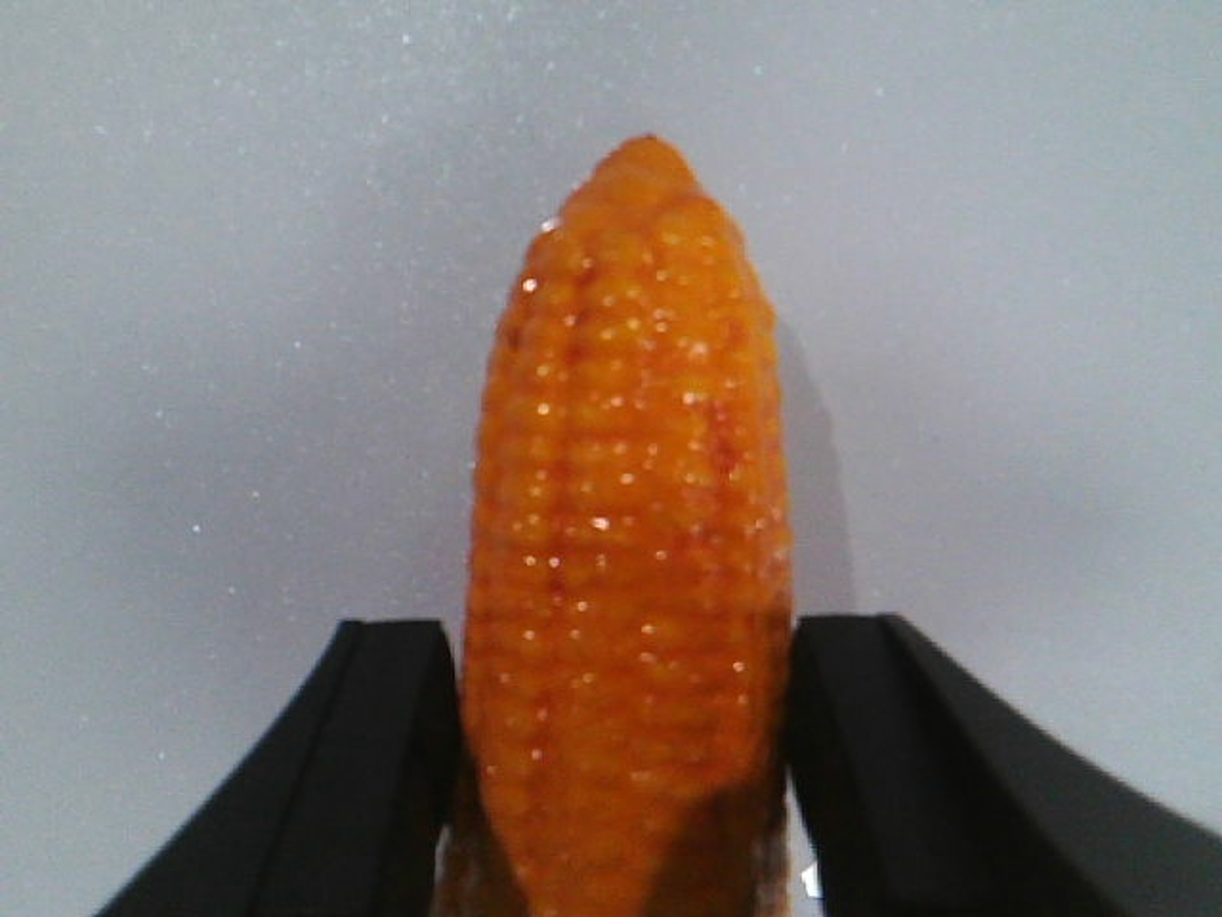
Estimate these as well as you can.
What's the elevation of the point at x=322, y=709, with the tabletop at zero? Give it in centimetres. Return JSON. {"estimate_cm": 5.3}
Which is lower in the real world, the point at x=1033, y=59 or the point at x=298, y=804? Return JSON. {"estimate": "point at x=1033, y=59"}
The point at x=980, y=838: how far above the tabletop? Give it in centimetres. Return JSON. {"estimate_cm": 6.0}
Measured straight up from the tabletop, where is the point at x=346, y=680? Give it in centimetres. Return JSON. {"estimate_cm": 4.8}
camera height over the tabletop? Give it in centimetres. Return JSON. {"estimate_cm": 14.1}
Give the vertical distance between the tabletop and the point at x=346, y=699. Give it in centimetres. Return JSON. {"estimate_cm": 5.1}
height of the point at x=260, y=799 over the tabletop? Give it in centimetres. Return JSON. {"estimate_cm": 6.5}
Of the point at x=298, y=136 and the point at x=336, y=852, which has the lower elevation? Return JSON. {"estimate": "point at x=298, y=136"}
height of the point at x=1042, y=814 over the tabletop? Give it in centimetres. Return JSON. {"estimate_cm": 6.5}
